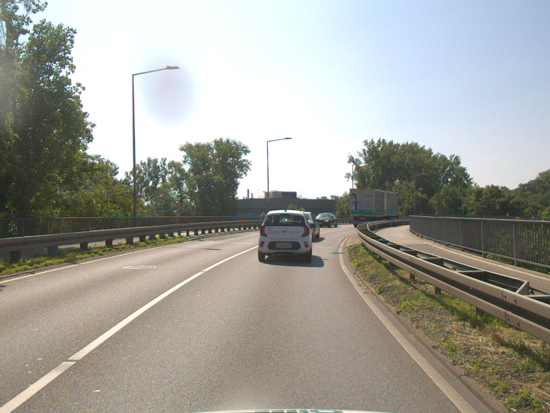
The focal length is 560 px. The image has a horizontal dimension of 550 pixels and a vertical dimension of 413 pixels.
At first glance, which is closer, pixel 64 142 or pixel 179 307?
pixel 179 307

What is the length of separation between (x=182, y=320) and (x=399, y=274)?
5228 mm

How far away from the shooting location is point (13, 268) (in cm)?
1215

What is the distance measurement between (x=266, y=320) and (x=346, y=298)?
7.58ft

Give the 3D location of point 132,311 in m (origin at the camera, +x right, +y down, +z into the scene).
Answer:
(-2.06, 1.44, 8.01)

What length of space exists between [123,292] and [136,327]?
3.15 m

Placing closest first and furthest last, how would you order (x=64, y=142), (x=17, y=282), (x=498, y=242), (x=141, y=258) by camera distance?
(x=17, y=282) < (x=498, y=242) < (x=141, y=258) < (x=64, y=142)

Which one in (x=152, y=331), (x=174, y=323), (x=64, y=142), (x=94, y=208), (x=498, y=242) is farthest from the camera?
(x=94, y=208)

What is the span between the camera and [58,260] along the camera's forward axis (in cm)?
1433

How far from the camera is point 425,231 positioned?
25.4m

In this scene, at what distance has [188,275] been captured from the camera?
1237cm

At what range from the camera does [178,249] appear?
66.2ft

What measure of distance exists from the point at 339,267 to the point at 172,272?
4452 mm

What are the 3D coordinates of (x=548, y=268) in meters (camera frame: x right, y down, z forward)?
(5.60, 1.20, 11.45)

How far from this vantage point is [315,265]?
598 inches

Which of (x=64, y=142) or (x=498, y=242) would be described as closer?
(x=498, y=242)

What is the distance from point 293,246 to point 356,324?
329 inches

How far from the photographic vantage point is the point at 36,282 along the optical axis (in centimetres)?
1079

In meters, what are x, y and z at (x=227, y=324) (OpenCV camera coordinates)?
(-0.62, 1.47, 7.29)

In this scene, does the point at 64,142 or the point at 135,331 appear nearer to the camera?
the point at 135,331

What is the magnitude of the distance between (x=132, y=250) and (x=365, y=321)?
517 inches

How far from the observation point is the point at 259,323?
7.31 meters

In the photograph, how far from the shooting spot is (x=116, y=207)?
31.1 m
